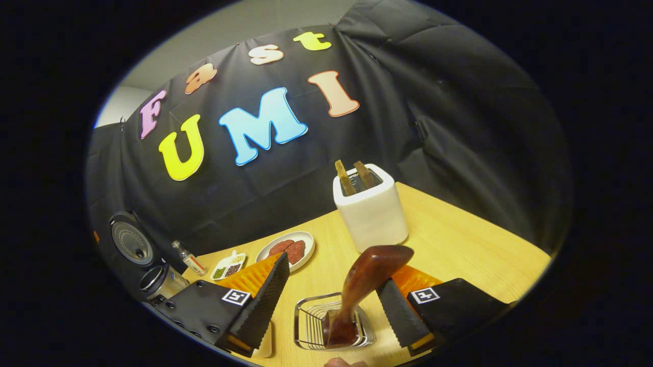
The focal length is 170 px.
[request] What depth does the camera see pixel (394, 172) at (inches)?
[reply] 29.4 in.
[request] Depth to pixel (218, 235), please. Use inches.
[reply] 25.0 in.
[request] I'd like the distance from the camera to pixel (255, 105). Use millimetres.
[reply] 588 mm.
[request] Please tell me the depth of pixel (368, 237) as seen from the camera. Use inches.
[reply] 11.9 in.
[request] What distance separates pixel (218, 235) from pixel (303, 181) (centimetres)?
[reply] 52.5 cm.
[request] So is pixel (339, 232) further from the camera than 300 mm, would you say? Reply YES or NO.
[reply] YES.
